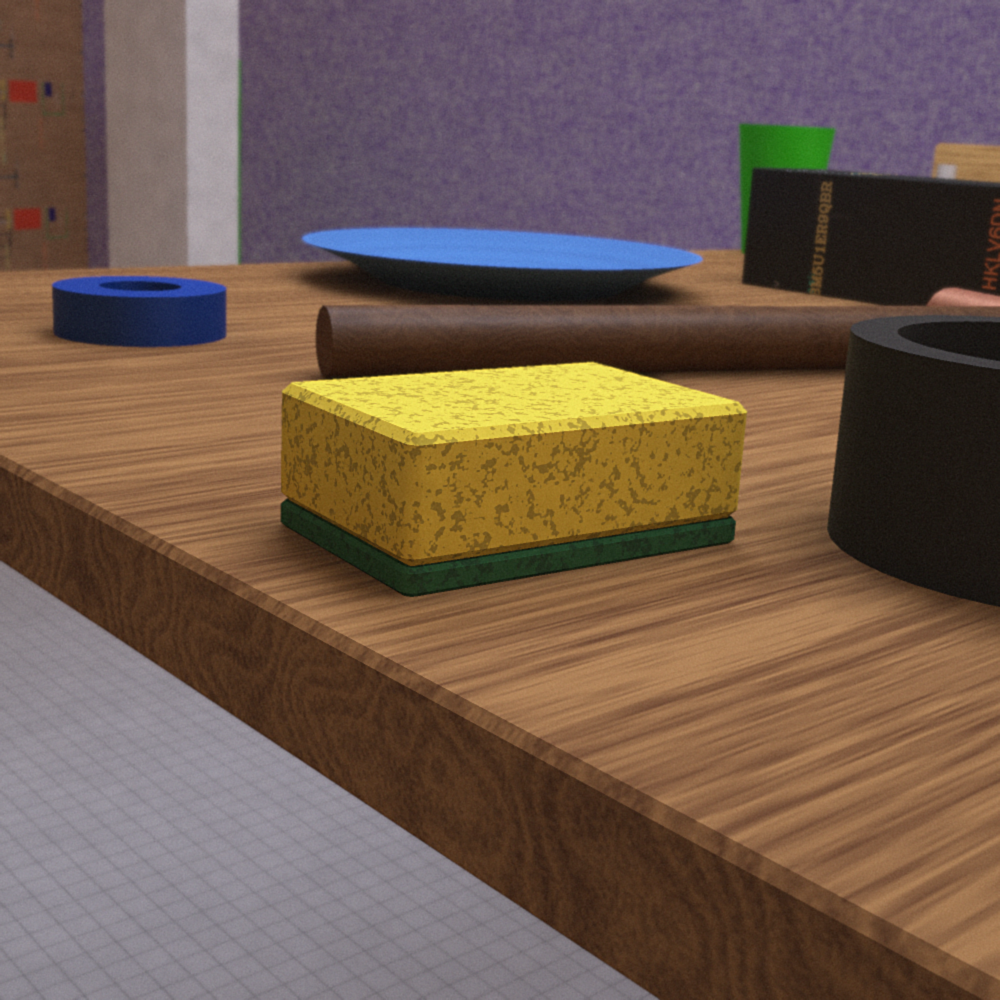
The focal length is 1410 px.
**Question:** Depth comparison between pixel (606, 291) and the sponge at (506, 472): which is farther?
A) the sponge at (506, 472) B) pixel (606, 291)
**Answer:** B

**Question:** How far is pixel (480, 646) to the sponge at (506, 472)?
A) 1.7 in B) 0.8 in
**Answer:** A

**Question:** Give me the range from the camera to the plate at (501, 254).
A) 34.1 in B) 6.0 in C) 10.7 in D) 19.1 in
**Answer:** A

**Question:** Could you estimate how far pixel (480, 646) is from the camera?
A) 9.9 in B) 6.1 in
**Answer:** A

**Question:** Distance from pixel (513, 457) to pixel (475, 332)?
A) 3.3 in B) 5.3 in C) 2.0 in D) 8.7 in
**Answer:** D

